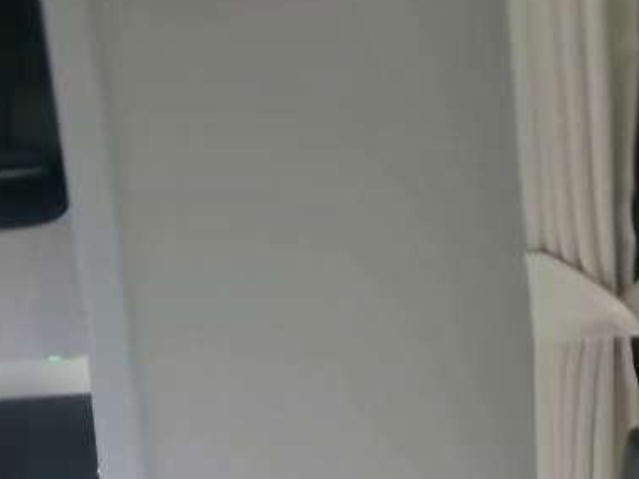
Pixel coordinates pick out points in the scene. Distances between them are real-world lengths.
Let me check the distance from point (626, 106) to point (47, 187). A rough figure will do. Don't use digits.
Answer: ten feet
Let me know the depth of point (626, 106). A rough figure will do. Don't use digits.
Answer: four feet
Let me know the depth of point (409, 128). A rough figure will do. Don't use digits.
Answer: five feet
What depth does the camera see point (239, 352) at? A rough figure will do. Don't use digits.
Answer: five feet
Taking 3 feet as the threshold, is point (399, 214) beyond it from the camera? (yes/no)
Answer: yes
